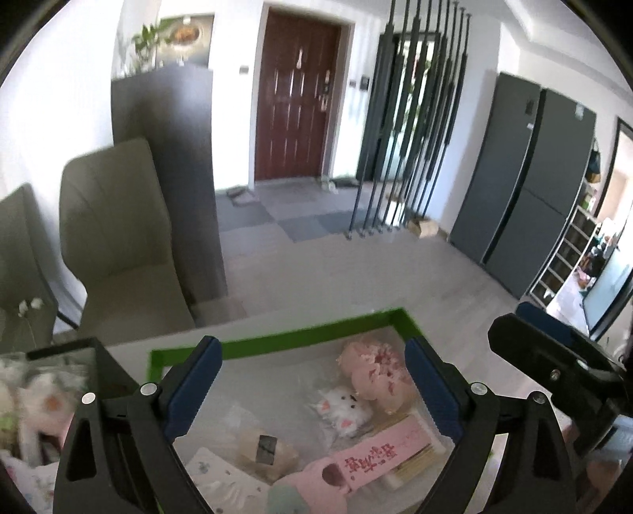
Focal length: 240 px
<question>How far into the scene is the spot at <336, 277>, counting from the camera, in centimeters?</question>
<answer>151.5cm, roughly.</answer>
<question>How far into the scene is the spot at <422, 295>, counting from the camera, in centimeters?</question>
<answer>145.7cm, roughly.</answer>
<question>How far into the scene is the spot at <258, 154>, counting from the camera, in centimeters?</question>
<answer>235.7cm, roughly.</answer>
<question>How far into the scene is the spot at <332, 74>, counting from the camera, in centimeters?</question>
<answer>207.3cm, roughly.</answer>
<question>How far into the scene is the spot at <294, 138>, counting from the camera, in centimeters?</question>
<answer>244.3cm, roughly.</answer>
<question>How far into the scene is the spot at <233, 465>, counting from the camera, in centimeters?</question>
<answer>15.6cm, roughly.</answer>
